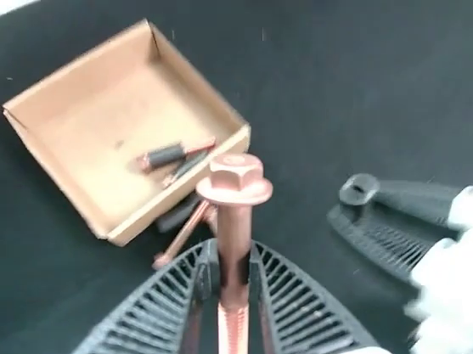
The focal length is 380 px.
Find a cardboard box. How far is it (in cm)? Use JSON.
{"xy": [59, 119], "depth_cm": 39.2}
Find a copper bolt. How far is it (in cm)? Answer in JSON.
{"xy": [233, 213], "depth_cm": 11.6}
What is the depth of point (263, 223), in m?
0.377
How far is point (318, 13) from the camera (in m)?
0.467
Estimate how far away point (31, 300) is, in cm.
34.5
